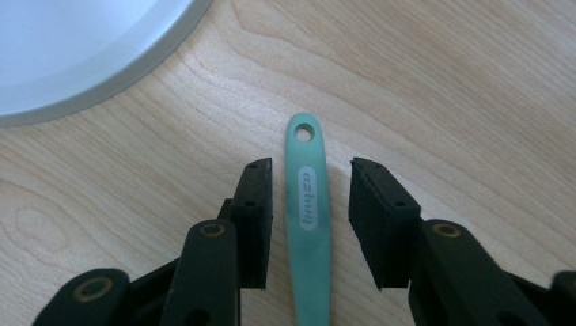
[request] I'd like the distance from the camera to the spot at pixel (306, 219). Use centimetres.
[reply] 11.8 centimeters
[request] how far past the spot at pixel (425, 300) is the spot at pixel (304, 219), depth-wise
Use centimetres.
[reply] 5.2 centimeters
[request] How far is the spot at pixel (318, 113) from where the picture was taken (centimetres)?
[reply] 12.7 centimeters
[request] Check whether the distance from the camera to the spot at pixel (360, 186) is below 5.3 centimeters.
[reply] No
